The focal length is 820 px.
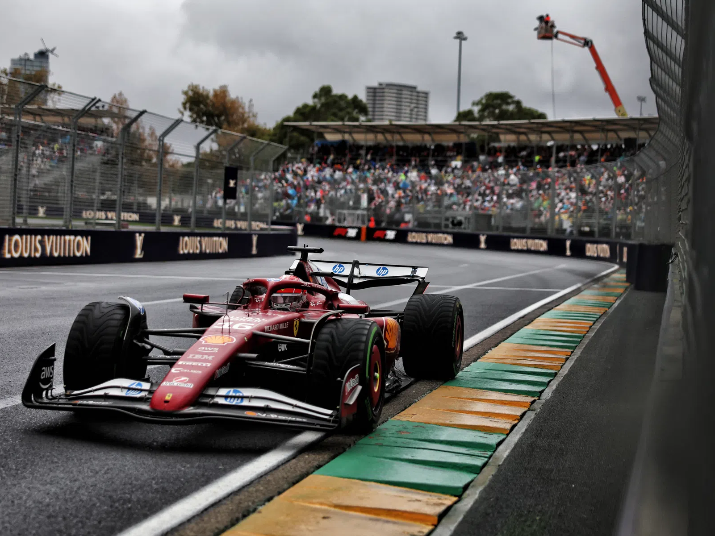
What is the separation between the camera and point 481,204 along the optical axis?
36.5 meters

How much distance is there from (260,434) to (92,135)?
14095mm

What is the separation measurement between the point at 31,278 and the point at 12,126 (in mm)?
3739

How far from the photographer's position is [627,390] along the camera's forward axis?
6.29m

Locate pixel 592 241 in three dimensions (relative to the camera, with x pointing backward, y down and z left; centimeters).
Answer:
(-2861, -94, -826)

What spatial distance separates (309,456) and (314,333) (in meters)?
0.75

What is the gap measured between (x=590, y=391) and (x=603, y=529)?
3.00 metres

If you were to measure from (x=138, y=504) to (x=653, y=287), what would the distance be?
557 inches

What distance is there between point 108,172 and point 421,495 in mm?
15641

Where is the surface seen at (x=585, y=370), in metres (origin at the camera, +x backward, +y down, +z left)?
(-7.18, 0.90, -2.01)

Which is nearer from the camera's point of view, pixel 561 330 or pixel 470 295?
pixel 561 330

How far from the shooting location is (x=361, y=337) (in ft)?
14.8

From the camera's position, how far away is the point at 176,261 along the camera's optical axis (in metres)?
20.1

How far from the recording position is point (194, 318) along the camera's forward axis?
5546 millimetres

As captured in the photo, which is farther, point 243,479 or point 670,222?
point 670,222

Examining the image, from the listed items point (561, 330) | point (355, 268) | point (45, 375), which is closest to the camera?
point (45, 375)

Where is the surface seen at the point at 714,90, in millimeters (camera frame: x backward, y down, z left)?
(-2035, -445, -894)

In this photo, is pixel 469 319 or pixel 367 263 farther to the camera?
pixel 469 319

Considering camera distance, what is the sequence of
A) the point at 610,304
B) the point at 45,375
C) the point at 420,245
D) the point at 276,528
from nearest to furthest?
the point at 276,528
the point at 45,375
the point at 610,304
the point at 420,245

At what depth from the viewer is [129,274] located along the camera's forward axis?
1510cm

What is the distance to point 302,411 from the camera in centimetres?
407

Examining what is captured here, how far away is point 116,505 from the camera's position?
328cm

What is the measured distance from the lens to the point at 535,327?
32.9ft
